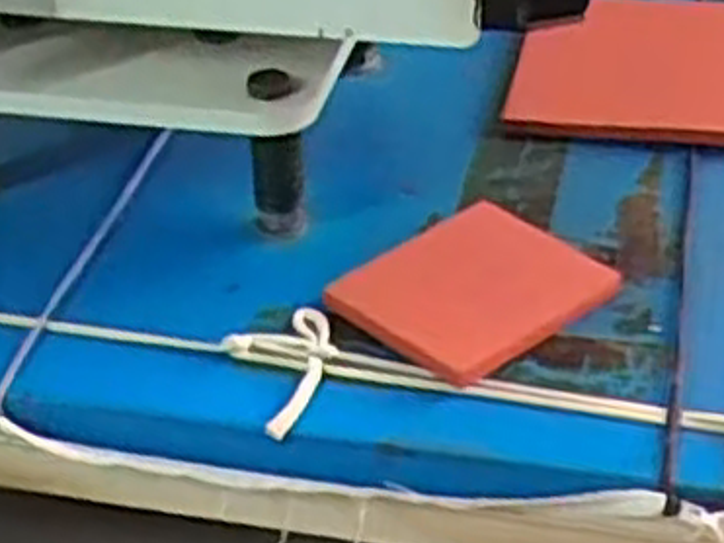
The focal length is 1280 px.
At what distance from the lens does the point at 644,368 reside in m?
0.475

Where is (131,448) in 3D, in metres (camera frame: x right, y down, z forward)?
(-0.085, 0.065, 0.474)

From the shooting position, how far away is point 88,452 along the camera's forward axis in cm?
47.4

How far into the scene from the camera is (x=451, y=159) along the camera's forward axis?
0.598 meters

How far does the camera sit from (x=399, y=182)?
0.580 m

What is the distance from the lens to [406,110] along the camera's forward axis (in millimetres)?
623

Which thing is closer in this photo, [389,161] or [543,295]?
[543,295]

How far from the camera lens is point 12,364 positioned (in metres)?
0.492

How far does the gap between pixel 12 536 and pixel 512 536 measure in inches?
9.67

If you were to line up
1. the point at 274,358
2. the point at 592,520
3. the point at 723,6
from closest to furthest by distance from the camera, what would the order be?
1. the point at 592,520
2. the point at 274,358
3. the point at 723,6

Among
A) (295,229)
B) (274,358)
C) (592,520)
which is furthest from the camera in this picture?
(295,229)

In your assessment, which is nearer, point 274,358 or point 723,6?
point 274,358

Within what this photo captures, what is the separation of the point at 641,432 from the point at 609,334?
2.24 inches

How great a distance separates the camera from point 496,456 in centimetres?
44.3

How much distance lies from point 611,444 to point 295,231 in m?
0.181

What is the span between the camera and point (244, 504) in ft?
1.564

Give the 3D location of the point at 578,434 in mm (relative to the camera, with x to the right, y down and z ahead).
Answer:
(76, 57, 450)

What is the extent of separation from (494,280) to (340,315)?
6.3 cm

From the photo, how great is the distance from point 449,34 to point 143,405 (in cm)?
18.1

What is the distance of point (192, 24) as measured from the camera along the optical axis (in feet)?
1.680

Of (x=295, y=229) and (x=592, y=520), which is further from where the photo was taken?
(x=295, y=229)

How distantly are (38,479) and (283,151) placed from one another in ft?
0.536

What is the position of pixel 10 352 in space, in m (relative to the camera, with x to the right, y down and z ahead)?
(-0.136, 0.031, 0.497)
